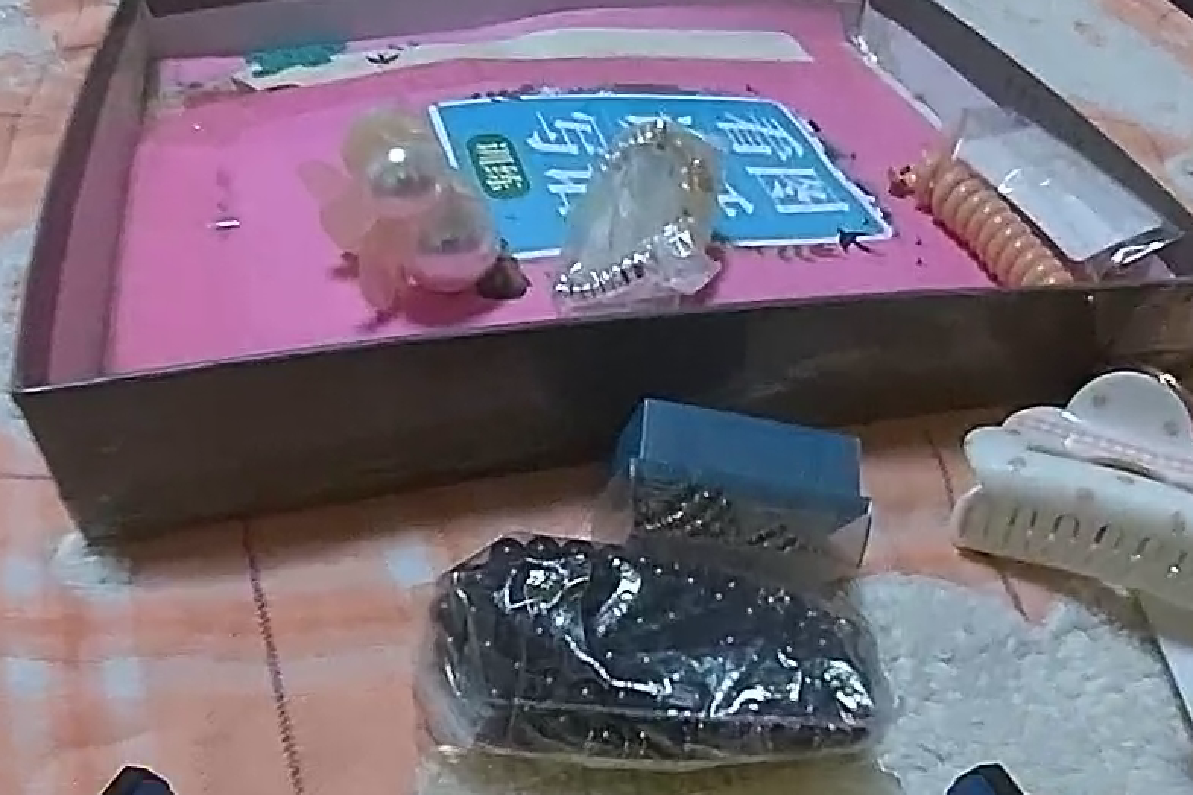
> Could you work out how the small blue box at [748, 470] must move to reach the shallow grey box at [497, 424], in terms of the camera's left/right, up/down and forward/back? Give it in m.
Left 0.043 meters / up 0.009 meters / forward 0.019 meters
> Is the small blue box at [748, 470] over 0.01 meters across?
Yep
